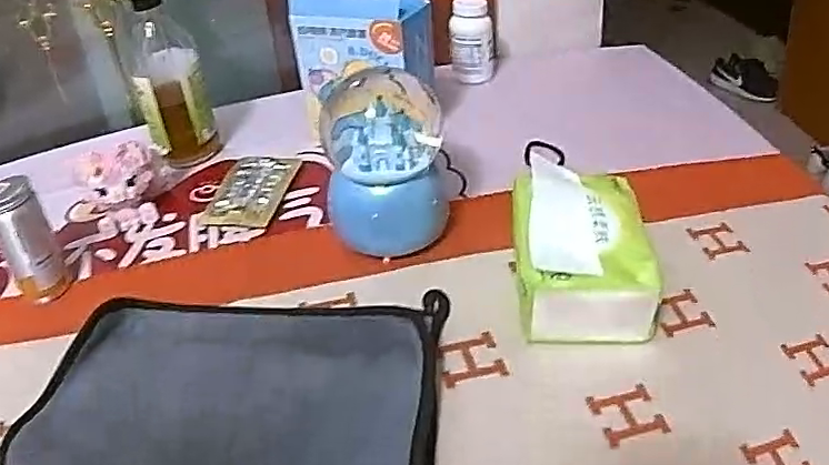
[request] With only the camera's flash as light, would the green tissue pack at (585, 260) receive less flash light than the white pill bottle at (473, 30)?
A) yes B) no
[reply] B) no
[request] Using a heat-style depth colormap where near is light and far is dark, would the white pill bottle at (473, 30) or the green tissue pack at (585, 260) be the lighter patch? Choose the green tissue pack at (585, 260) or the white pill bottle at (473, 30).
A) the green tissue pack B) the white pill bottle
[reply] A) the green tissue pack
[request] If arms enter from the left and right edges of the photo and the nearer arm always does the grasp, should the left arm take the green tissue pack at (585, 260)?
A) yes B) no
[reply] B) no
